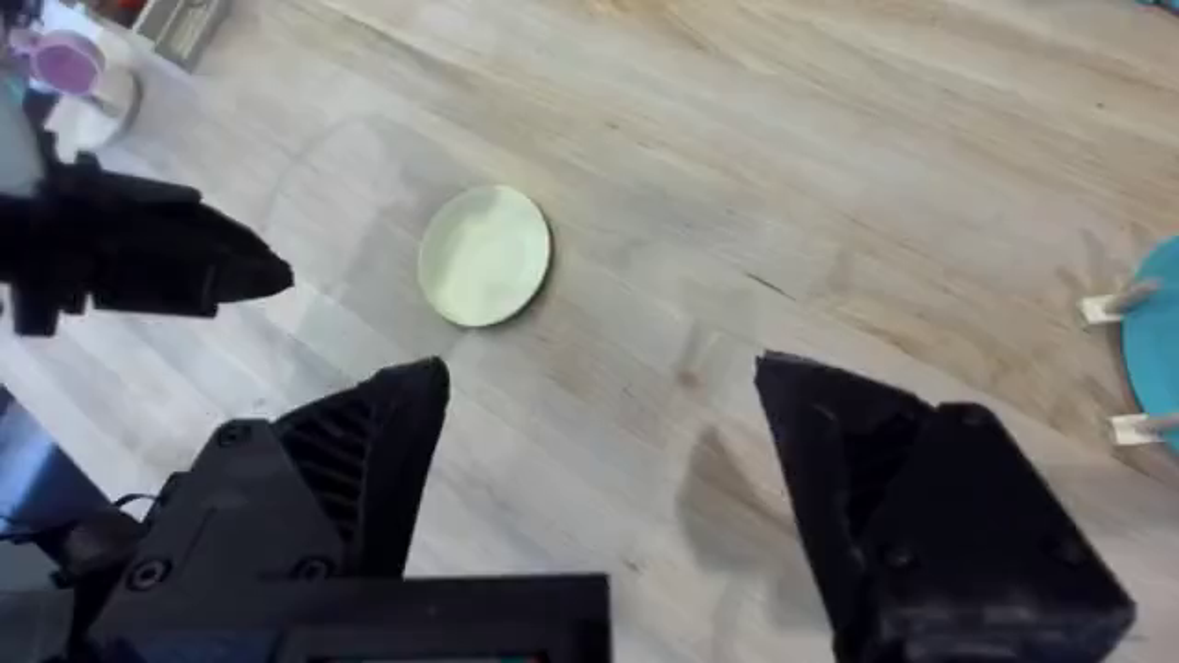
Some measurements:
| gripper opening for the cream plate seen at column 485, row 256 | 0.115 metres. |
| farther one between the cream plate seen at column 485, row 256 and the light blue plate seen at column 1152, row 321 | The cream plate. |
